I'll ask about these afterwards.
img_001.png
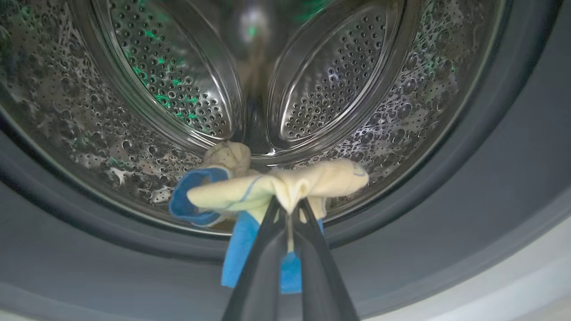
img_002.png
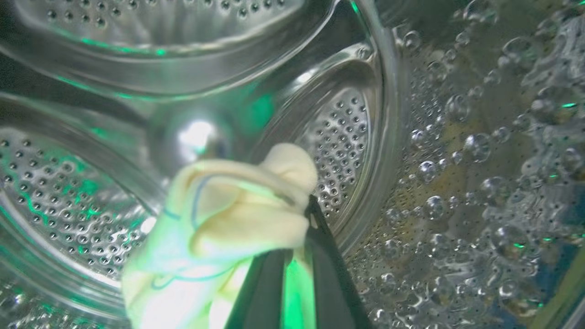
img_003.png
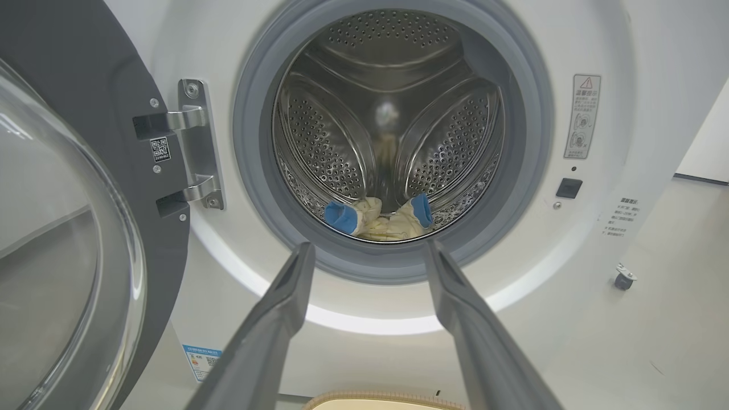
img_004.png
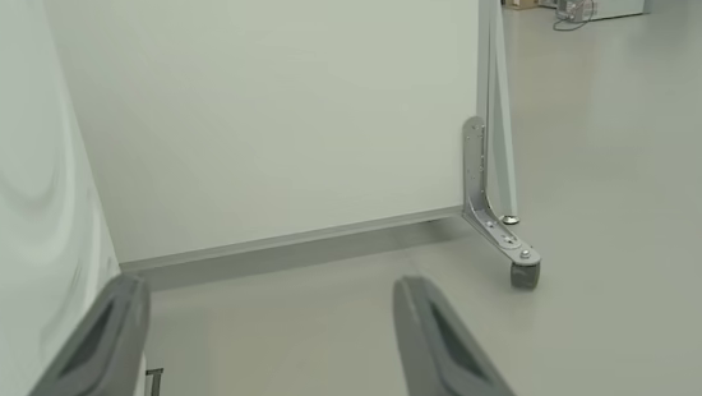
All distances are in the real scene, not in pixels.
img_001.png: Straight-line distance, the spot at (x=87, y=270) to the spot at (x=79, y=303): 2.3 cm.
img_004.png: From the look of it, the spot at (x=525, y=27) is 288.4 cm from the camera.
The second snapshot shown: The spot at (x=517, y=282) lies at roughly 15.4 cm from the camera.
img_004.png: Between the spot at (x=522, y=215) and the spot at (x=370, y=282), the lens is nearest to the spot at (x=370, y=282).
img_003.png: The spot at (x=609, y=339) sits 70.5 cm from the camera.
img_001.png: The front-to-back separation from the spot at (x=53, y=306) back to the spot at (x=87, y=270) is 2.5 cm.
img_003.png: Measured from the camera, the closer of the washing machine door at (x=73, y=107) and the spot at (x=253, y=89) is the washing machine door at (x=73, y=107).
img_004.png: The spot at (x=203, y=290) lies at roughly 109.7 cm from the camera.
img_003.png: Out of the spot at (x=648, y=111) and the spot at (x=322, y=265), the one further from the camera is the spot at (x=322, y=265).
